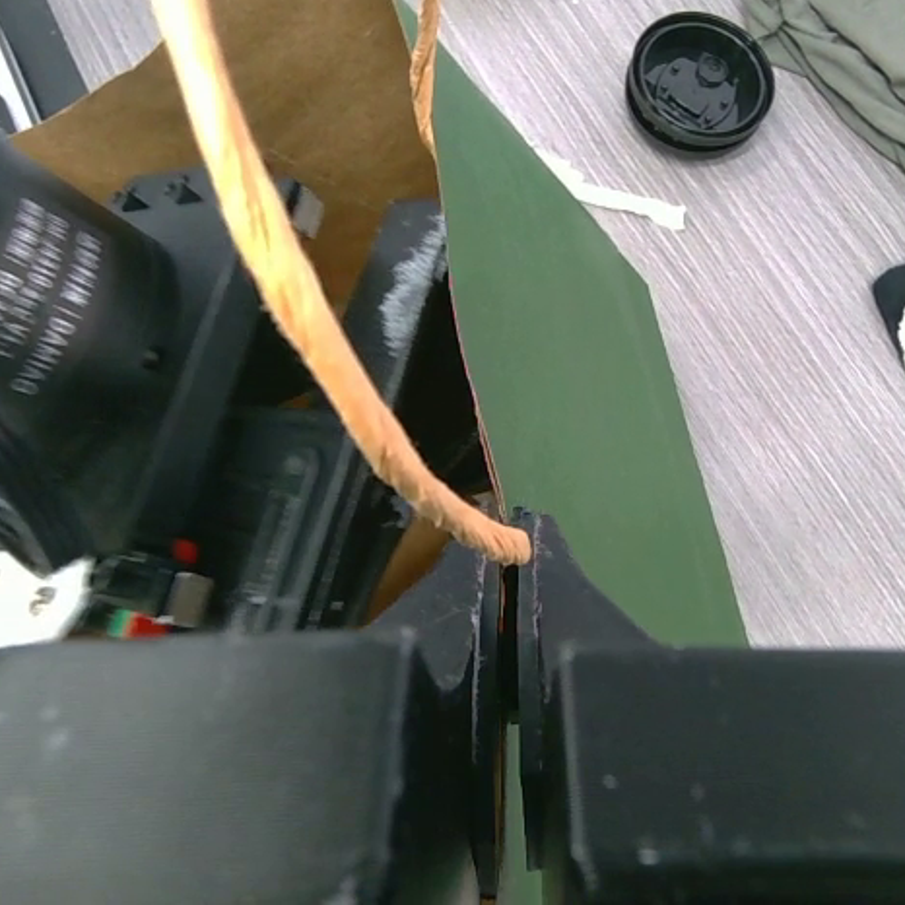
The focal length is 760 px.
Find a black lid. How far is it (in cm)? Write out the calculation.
Pixel: (702, 88)
Edge pixels: (633, 51), (761, 115)
Apparent span = √((761 - 633)² + (115 - 51)²) = 143 px
Real span ≈ 8.7 cm
Depth = focal length × real span / apparent span = 760 × 8.7 / 143 = 46.2 cm
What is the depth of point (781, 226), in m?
0.47
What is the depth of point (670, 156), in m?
0.48
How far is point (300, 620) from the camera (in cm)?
12.9
